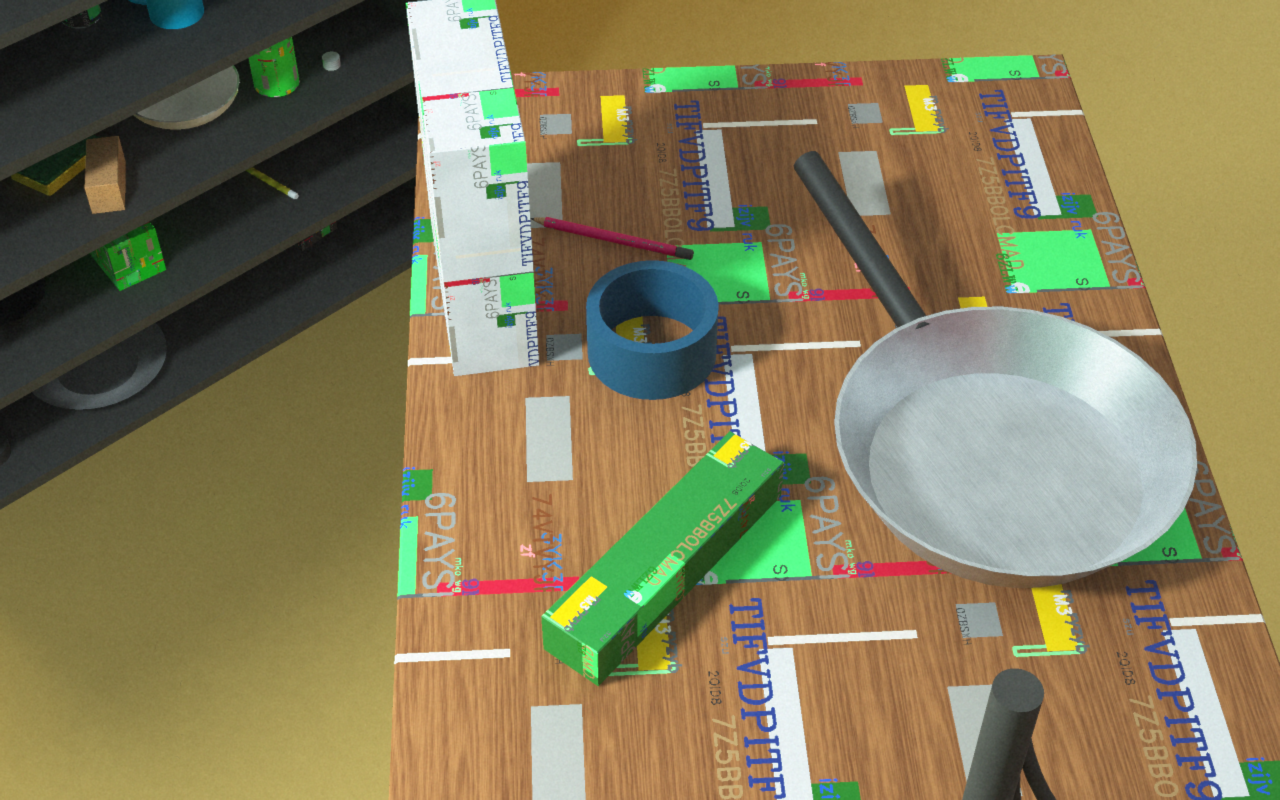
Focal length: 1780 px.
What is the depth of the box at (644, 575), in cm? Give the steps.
Actual size ≈ 20.0 cm
Opposite edges: (560, 660), (767, 453)
Size in pixels = sqrt((767 - 560)^2 + (660 - 453)^2) = 293 px
Depth = focal length * actual size / size in pixels = 1780 * 20.0 / 293 = 121.5 cm
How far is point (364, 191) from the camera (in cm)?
254.7
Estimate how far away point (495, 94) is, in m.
1.18
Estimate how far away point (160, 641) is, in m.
2.24
